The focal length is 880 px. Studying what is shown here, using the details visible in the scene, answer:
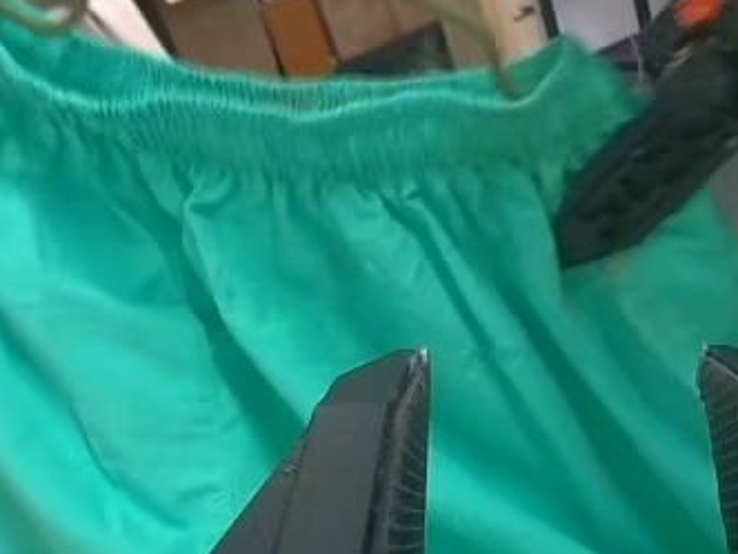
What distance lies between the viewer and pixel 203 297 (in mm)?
278

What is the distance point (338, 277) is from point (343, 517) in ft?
0.677

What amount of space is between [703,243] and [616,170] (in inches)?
1.70

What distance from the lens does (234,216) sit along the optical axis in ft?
0.896

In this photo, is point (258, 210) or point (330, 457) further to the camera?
point (258, 210)

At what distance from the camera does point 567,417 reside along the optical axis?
11.15 inches

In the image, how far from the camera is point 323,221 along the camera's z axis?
27.1 centimetres

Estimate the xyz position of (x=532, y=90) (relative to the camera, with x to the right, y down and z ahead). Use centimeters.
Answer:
(5.1, -5.8, 27.1)

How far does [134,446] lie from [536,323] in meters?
0.126

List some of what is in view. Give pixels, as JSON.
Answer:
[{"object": "shorts", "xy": [276, 410]}]

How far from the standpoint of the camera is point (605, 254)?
0.872 ft

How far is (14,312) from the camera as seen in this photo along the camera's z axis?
0.866ft

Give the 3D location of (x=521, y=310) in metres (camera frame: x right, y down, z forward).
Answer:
(0.049, 0.011, 0.277)

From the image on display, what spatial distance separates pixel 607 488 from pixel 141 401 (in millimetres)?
152

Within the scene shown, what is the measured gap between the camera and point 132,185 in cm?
27.6

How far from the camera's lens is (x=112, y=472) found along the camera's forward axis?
262 millimetres

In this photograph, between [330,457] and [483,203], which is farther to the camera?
[483,203]
